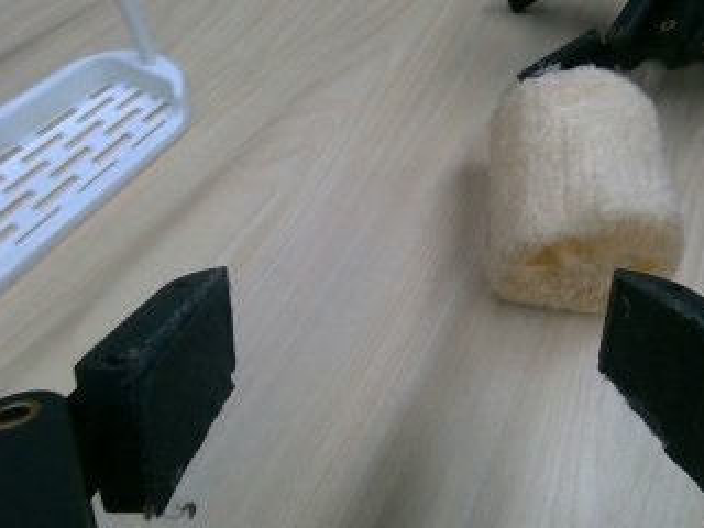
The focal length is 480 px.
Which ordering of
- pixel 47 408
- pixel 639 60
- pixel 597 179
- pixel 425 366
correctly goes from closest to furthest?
pixel 47 408 → pixel 597 179 → pixel 425 366 → pixel 639 60

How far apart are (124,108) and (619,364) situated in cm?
24.4

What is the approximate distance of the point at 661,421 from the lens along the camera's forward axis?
7.8 centimetres

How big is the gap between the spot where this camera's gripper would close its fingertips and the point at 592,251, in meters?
0.067

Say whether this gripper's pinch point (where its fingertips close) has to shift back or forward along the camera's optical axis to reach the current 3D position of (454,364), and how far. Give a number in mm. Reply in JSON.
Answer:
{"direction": "forward", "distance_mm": 56}

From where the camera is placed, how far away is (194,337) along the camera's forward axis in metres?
0.081

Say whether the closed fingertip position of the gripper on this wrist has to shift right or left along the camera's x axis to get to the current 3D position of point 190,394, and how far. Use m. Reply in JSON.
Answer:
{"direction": "left", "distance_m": 0.042}

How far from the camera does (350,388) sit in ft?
0.541

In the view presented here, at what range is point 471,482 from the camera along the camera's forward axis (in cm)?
14.8

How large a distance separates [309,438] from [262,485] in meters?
0.019

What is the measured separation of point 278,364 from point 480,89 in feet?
0.605

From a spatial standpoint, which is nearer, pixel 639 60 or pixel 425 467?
pixel 425 467

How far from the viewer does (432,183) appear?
21.8 cm

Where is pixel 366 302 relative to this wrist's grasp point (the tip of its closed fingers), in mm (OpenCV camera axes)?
(-10, 7, 70)

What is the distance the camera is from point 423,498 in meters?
0.145

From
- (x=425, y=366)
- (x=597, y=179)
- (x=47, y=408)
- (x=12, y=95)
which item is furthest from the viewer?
(x=12, y=95)

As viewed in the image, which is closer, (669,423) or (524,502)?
(669,423)

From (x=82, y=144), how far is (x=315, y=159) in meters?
0.109

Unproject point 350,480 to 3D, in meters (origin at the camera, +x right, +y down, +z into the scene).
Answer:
(0.000, 0.067, 0.148)

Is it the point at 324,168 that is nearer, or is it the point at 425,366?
the point at 425,366

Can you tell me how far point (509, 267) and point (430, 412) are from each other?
0.055 meters

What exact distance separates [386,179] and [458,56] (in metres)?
0.109

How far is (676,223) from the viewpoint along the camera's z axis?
13.3 cm

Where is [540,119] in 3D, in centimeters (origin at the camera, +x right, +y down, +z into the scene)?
(6.5, -5.0, 16.2)

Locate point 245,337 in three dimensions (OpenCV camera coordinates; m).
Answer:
(-0.038, 0.027, 0.175)

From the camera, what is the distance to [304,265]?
19.3 centimetres

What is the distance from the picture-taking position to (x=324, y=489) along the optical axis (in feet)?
0.483
